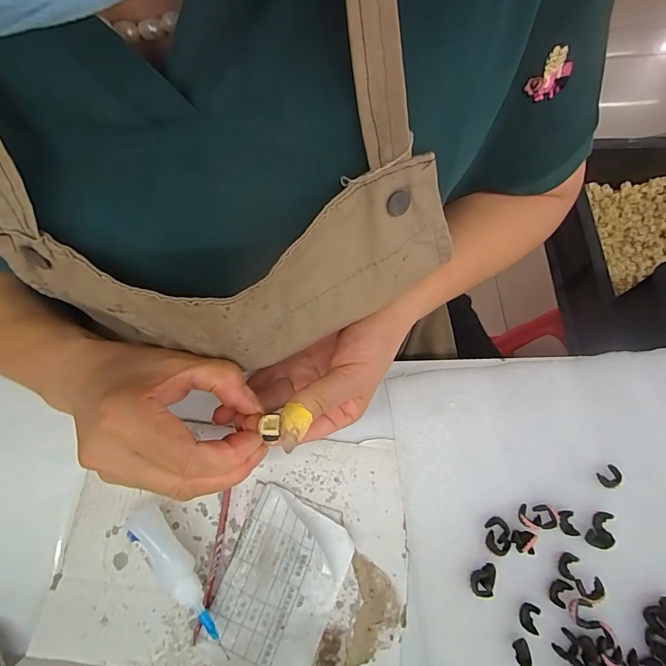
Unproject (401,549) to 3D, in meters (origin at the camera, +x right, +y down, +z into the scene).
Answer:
(0.047, 0.150, 0.267)

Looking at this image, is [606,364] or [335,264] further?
[606,364]

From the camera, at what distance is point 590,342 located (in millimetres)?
577

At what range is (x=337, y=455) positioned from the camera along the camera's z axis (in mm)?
286

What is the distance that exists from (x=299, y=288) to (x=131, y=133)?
0.100 m

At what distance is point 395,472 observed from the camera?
282mm

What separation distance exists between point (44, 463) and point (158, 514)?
11.5cm

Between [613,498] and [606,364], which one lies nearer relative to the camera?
[613,498]

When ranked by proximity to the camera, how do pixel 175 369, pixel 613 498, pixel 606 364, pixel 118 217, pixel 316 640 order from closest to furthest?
pixel 118 217 < pixel 175 369 < pixel 316 640 < pixel 613 498 < pixel 606 364

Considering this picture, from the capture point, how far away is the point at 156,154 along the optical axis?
171 millimetres

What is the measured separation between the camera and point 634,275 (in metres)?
0.652

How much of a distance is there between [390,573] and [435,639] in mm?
46

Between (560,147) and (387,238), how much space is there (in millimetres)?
140

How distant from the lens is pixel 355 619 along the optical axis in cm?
25.0

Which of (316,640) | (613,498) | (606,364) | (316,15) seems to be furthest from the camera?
(606,364)

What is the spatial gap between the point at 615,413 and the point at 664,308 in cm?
21.3

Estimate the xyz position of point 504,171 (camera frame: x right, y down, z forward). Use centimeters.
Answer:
(11.7, -11.0, 26.3)

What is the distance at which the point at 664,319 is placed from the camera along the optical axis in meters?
0.422

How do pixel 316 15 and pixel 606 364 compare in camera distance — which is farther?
pixel 606 364

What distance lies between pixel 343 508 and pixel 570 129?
291 mm

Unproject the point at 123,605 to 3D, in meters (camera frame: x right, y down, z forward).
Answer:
(-0.139, 0.180, 0.255)

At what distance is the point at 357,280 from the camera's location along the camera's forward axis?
213 millimetres

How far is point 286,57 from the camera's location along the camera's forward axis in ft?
0.506
